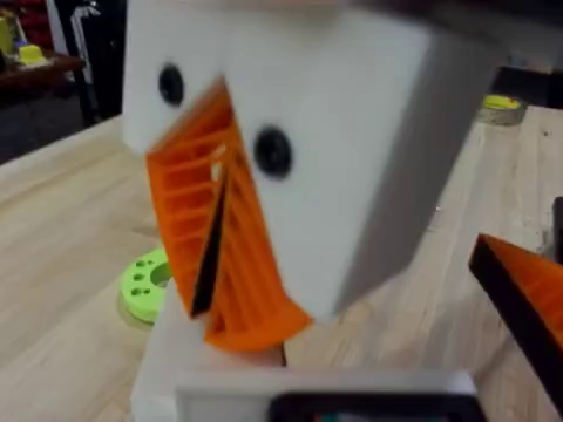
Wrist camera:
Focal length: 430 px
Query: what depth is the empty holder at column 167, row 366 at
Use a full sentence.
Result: The depth of the empty holder at column 167, row 366 is 11cm.
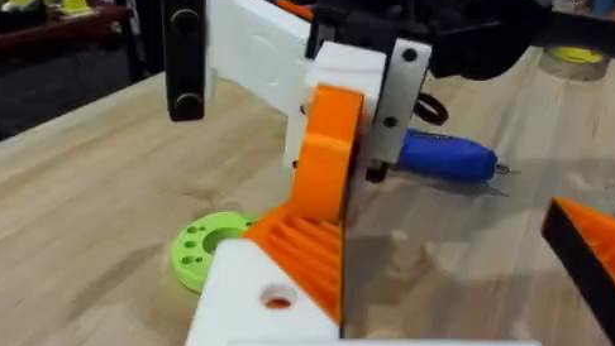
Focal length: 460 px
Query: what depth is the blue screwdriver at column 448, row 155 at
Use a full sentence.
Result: The depth of the blue screwdriver at column 448, row 155 is 47cm.
